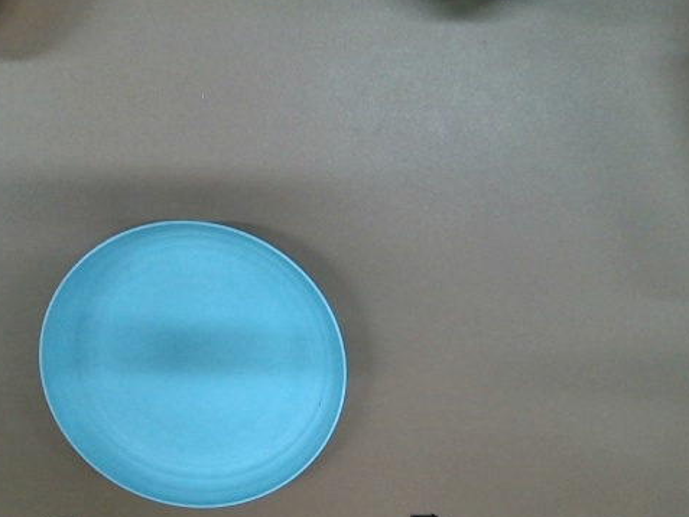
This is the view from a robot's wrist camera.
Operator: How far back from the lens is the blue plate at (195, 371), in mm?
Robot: Somewhere near 383 mm.
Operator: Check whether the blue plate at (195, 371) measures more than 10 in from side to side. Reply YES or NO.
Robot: NO.
